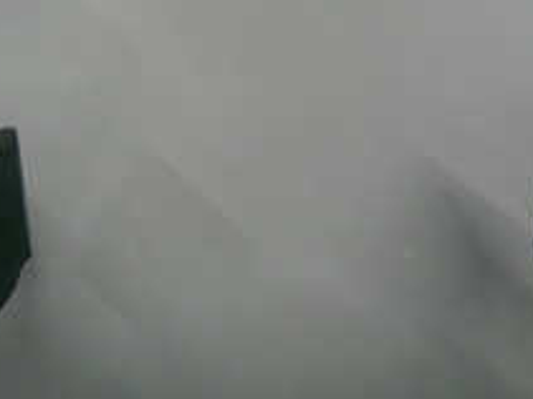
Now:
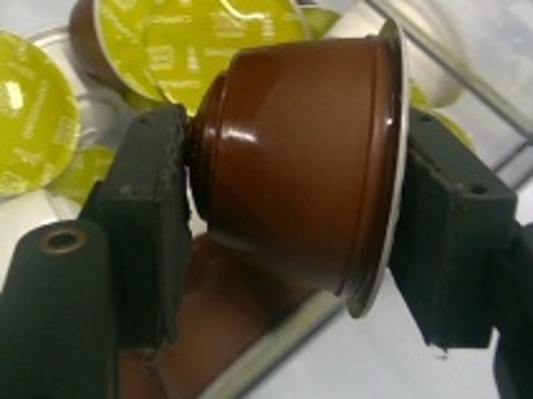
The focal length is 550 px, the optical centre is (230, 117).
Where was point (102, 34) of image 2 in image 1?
out of view
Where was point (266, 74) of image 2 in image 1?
out of view
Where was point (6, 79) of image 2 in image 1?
out of view
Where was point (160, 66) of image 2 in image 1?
out of view
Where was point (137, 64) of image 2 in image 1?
out of view
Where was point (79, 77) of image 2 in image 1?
out of view
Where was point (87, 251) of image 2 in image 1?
on the gripper
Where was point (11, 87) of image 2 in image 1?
out of view
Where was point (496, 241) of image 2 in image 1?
on the gripper
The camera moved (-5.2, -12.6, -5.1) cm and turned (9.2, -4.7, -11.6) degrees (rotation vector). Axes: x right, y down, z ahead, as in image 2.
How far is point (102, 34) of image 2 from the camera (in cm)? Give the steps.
In image 1: out of view, so can't triangulate
Depth ≈ 17.1 cm
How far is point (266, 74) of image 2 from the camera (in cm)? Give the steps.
In image 1: out of view, so can't triangulate
Depth ≈ 9.2 cm
